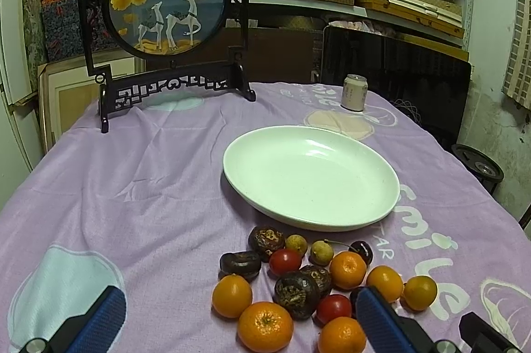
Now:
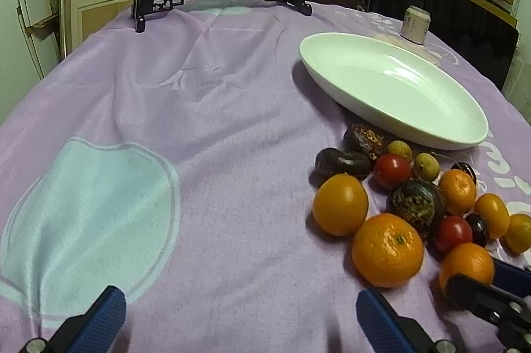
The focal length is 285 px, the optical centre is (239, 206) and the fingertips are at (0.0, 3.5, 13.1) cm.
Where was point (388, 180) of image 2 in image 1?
[278, 271]
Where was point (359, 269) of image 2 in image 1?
[242, 341]
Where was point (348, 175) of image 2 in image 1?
[236, 276]
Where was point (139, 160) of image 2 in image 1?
[99, 266]
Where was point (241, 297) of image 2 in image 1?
out of view
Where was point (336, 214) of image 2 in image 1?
[226, 304]
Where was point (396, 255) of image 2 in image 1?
[263, 333]
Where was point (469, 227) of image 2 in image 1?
[349, 302]
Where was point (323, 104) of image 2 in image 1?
[241, 206]
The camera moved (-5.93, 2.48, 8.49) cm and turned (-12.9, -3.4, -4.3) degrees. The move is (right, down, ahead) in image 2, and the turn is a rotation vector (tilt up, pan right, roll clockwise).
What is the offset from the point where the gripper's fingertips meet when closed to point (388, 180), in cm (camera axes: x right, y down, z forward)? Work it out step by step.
In image 1: (278, 271)
Lens distortion: too large to triangulate
Depth by eye ≈ 19.1 cm
Right of the camera ≈ 11.2 cm
Down from the camera ≈ -2.0 cm
From the fingertips = (right, down, depth) - fingertips = (11.2, -2.0, 19.1) - (0.0, 3.5, 13.1) = (11.2, -5.5, 6.0) cm
Between the fingers? no
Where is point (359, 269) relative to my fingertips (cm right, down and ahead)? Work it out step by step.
In image 1: (242, 341)
Lens distortion: too large to triangulate
Depth by eye ≈ 15.0 cm
Right of the camera ≈ 6.9 cm
Down from the camera ≈ 3.6 cm
From the fingertips = (right, down, depth) - fingertips = (6.9, 3.6, 15.0) - (0.0, 3.5, 13.1) = (6.9, 0.1, 1.9) cm
Between the fingers? no
